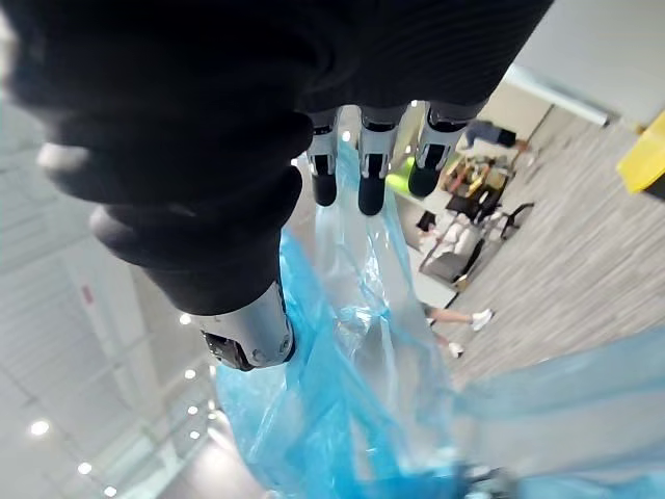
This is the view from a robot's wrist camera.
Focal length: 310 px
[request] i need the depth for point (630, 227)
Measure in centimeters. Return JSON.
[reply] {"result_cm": 157.7}
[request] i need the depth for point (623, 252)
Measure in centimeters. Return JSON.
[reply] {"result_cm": 151.0}
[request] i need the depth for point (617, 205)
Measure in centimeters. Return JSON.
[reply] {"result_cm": 182.8}
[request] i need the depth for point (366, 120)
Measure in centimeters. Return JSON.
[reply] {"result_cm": 12.0}
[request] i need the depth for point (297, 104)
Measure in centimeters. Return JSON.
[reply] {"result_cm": 5.8}
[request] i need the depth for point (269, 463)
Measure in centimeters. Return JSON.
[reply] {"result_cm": 19.7}
